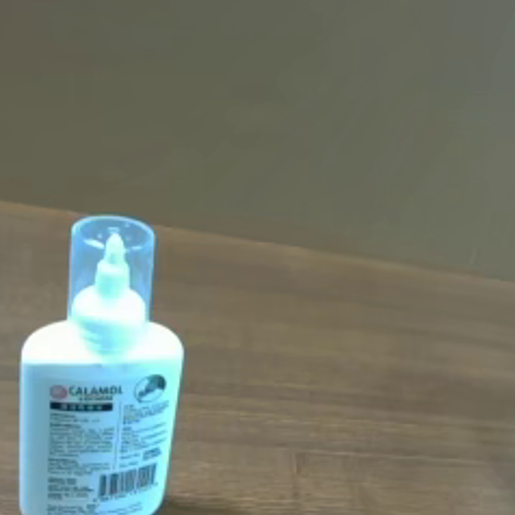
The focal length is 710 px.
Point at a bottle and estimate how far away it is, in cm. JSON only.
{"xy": [100, 358], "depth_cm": 26.2}
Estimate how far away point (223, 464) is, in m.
0.371
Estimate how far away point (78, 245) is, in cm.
25.3
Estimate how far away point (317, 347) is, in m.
0.493
